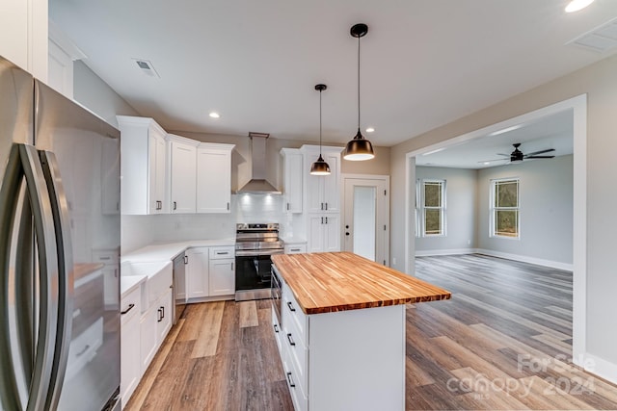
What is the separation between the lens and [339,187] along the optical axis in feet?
14.9

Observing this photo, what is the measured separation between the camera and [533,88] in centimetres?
270

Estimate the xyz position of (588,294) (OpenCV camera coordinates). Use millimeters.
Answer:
(2542, 805, 2254)

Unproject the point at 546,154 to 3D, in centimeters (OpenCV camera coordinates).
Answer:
(561, -121, 586)

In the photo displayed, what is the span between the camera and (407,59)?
2221 millimetres

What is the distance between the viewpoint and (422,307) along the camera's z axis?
365 cm

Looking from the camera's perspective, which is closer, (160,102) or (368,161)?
(160,102)

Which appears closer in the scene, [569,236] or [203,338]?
[203,338]

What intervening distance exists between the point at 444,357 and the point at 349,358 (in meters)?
1.55

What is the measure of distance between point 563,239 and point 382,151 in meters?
4.91

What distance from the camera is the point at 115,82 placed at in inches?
105

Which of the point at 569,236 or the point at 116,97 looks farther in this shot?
the point at 569,236

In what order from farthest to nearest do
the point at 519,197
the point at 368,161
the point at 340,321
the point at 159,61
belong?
the point at 519,197
the point at 368,161
the point at 159,61
the point at 340,321

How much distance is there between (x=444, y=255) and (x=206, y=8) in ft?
26.9

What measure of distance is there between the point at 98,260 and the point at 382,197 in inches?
194

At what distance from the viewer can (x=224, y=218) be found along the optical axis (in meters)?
4.45

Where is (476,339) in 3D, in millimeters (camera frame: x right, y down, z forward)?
(1873, 1492, 2766)

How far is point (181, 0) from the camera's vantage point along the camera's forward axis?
1.59 m

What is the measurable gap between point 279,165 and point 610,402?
4.62 m

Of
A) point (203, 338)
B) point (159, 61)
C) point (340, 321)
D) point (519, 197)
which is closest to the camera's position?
point (340, 321)

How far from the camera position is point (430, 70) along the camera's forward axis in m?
2.41

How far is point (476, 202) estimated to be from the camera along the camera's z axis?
7941 mm

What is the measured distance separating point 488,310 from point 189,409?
386cm
